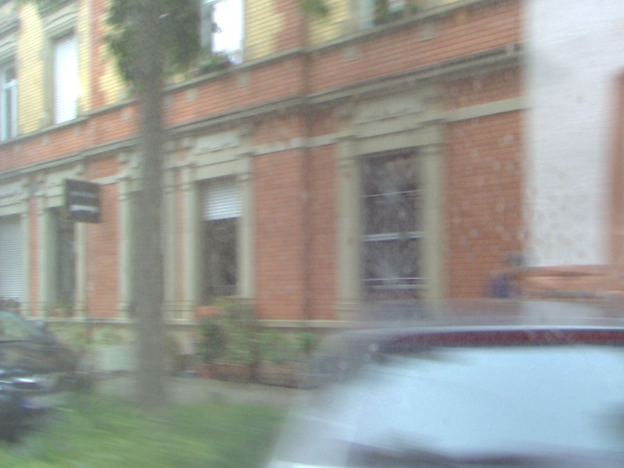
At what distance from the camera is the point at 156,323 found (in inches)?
197

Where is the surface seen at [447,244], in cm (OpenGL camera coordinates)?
(186, -14, -828)

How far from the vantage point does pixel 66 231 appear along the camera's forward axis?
14.6m

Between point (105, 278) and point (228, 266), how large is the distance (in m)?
11.0

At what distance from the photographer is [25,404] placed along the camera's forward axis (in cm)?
617

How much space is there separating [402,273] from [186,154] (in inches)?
194

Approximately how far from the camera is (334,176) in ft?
31.3

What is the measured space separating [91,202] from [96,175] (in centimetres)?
86

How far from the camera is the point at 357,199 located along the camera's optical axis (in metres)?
9.26

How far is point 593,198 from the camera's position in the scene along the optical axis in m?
7.16

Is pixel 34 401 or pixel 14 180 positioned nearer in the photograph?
pixel 34 401

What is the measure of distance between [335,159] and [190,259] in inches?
135

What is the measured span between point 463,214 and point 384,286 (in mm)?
1643

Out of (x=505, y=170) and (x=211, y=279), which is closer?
(x=505, y=170)

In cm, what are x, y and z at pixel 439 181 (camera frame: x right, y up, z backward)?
(176, 69, -841)

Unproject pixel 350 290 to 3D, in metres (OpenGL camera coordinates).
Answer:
(0.58, -0.82, -9.16)

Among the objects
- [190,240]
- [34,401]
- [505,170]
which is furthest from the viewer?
[190,240]

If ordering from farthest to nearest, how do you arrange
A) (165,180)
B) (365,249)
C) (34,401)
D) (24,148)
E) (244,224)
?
(24,148) → (244,224) → (365,249) → (34,401) → (165,180)

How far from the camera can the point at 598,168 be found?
7.15m

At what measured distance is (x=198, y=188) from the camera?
1140 centimetres

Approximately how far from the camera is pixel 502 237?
780 cm

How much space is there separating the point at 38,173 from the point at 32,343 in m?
8.88
